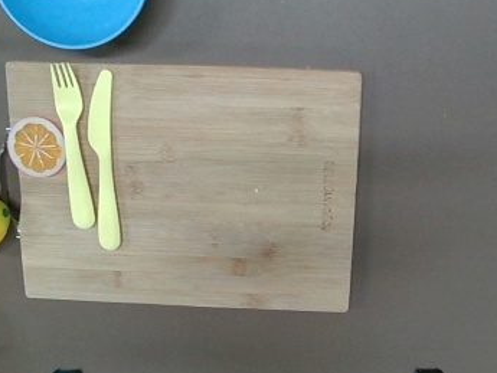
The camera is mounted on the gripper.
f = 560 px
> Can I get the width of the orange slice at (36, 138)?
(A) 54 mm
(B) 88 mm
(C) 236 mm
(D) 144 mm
A
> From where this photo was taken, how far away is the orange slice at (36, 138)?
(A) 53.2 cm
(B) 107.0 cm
A
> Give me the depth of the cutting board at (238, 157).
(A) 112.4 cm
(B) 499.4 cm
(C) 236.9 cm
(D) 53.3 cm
D
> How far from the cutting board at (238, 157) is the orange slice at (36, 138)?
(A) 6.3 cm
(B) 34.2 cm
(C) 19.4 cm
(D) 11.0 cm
C
